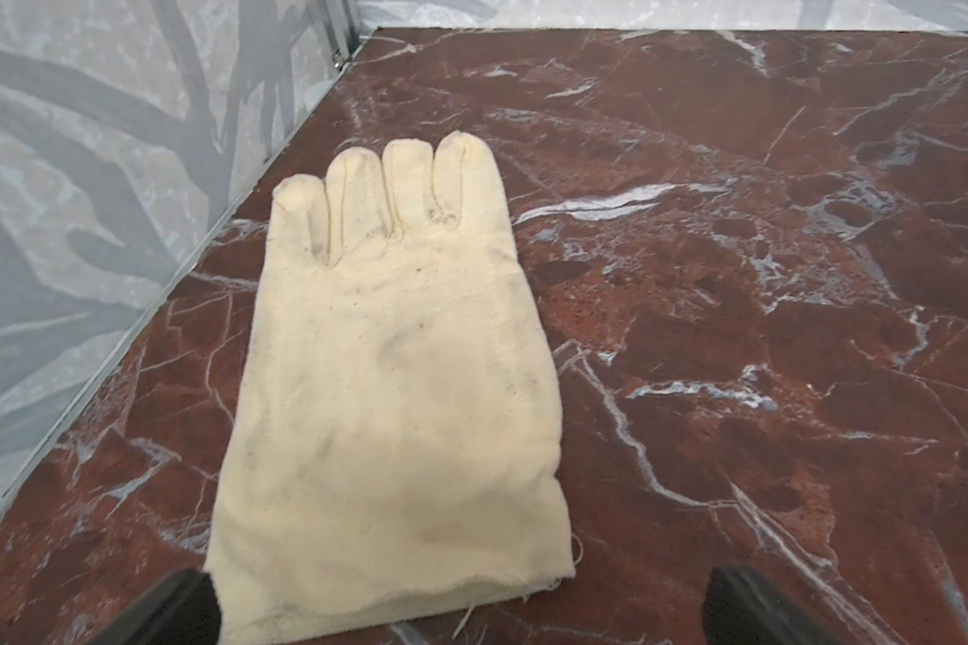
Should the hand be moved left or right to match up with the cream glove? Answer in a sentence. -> Pretty sure it's left.
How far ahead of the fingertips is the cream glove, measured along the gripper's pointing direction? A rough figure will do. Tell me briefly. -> The cream glove: 0.13 m.
